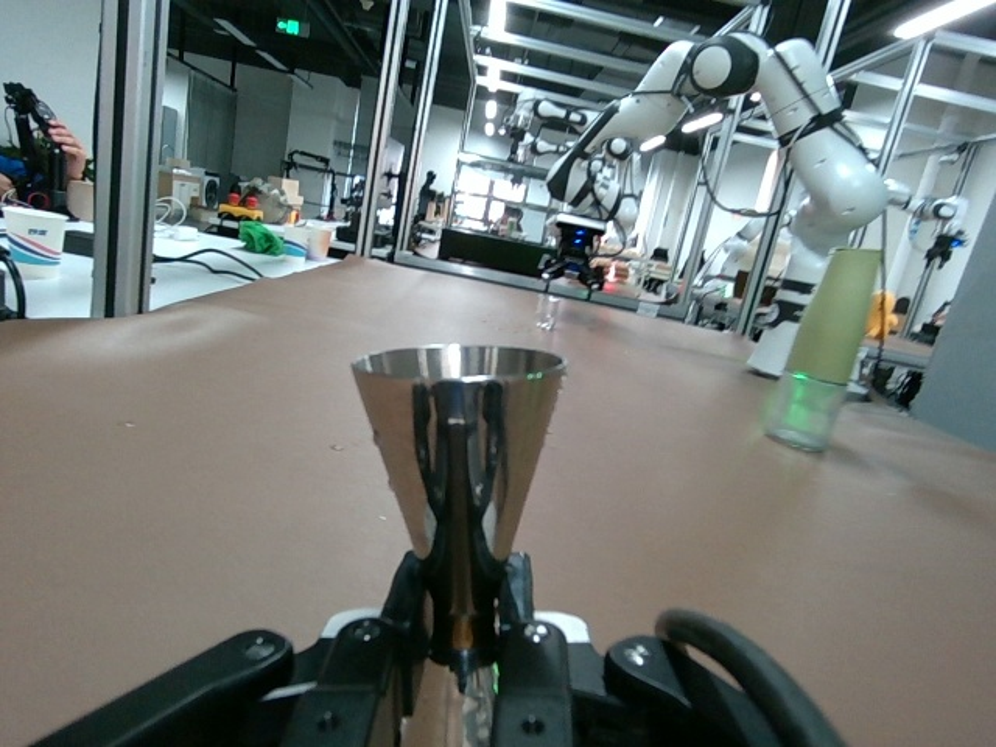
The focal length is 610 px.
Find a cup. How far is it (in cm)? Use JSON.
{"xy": [36, 232], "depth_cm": 80.2}
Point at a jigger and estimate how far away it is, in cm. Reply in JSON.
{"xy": [458, 413], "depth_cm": 11.1}
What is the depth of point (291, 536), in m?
0.321
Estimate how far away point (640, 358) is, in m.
1.067
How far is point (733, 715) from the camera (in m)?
0.094
